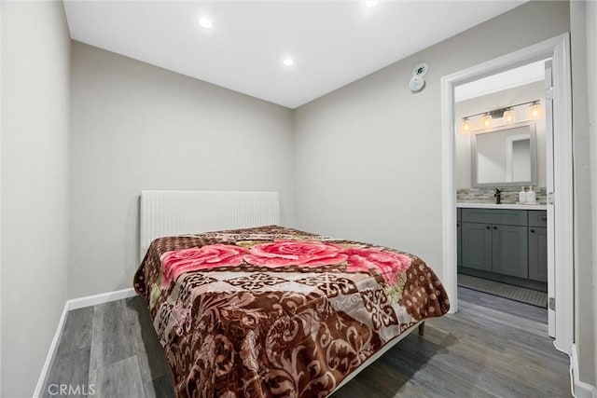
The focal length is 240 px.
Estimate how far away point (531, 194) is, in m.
3.088
